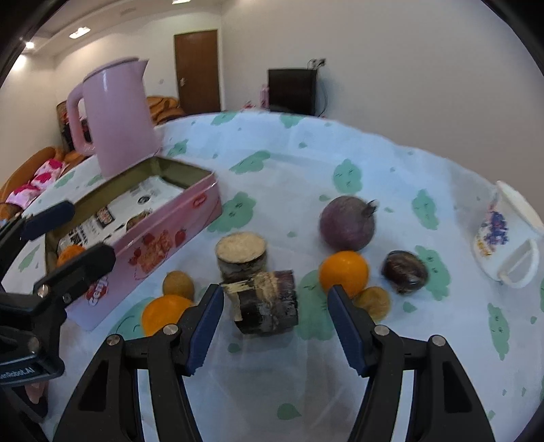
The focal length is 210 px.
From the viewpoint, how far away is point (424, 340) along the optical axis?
11.5 centimetres

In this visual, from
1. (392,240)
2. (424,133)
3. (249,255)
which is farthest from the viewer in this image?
(424,133)

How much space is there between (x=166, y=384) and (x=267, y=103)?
8.091 ft

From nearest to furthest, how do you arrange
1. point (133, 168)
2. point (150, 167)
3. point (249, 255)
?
1. point (249, 255)
2. point (133, 168)
3. point (150, 167)

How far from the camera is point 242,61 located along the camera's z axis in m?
2.30

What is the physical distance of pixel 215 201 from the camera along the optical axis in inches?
8.02

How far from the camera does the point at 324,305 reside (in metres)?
0.14

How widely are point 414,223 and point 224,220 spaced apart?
8.80 inches

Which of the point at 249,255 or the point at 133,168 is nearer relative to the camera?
the point at 249,255

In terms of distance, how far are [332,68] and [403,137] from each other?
796mm

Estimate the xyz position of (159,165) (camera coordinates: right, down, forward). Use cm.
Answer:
(-16.9, -10.1, 26.0)

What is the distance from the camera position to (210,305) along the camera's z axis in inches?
3.70

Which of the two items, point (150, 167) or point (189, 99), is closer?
point (150, 167)

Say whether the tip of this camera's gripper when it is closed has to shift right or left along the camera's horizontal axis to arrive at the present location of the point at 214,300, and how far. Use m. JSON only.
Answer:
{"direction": "left", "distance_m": 0.032}

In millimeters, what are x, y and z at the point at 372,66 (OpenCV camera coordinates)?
(637, -1089, 914)

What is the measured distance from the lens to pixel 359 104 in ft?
3.83

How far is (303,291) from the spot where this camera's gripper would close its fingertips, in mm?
33

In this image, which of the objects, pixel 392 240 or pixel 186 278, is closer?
pixel 186 278

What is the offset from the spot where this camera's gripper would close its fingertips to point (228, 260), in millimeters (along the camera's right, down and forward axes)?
(-31, -20, 2)

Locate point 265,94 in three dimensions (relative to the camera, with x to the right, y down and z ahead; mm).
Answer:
(-103, -1597, 1990)

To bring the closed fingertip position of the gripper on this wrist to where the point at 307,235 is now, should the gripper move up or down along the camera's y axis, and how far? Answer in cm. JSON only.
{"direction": "up", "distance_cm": 3.5}

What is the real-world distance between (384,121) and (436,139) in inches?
15.11

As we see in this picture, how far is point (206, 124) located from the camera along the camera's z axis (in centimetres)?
35.0

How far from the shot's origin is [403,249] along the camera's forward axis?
0.18m

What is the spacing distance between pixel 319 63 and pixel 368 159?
5.381ft

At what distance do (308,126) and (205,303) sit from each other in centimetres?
30.3

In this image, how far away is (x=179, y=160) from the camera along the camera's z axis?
0.22 metres
